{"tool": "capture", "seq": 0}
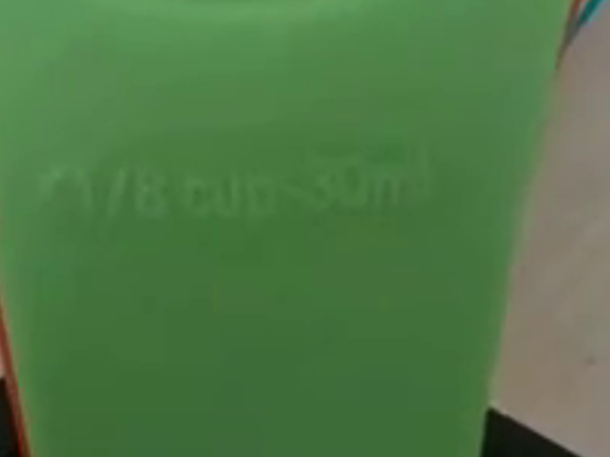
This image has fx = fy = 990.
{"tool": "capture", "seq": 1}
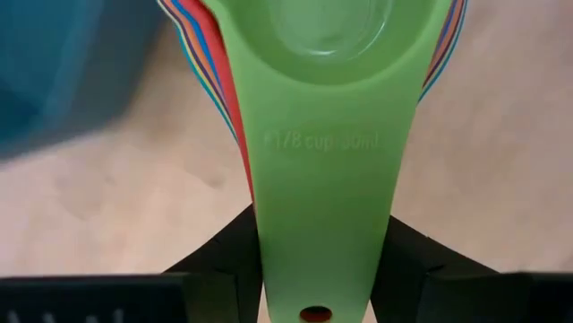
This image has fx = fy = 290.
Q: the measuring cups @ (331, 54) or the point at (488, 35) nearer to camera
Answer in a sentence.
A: The measuring cups @ (331, 54) are nearer.
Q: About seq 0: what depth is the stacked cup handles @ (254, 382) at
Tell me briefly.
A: About 3 inches from the camera.
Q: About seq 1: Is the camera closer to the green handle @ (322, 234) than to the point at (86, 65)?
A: yes
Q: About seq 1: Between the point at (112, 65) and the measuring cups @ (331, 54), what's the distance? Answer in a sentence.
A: It's about 7 inches.
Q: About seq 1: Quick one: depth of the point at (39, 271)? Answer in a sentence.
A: I'd estimate 11 inches.
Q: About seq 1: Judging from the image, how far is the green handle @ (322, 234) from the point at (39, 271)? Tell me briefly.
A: About 13 inches, straight-line.
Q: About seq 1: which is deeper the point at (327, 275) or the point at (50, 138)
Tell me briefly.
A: Probably the point at (50, 138).
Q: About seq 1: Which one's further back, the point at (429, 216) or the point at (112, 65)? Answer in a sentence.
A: The point at (429, 216) is further away.
